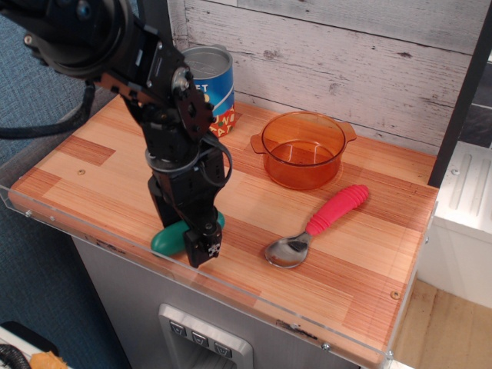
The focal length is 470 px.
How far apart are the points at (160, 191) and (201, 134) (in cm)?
9.2
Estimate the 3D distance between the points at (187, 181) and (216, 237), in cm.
5.4
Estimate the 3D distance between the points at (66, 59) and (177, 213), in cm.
23.6
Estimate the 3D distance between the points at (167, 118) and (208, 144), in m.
0.044
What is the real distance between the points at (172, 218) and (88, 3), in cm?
25.9
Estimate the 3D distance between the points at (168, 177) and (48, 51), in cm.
14.2
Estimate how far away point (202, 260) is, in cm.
40.1
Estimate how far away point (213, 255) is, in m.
0.405
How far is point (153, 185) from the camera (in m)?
0.402
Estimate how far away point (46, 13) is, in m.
0.183
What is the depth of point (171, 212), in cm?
43.1
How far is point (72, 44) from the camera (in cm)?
21.3
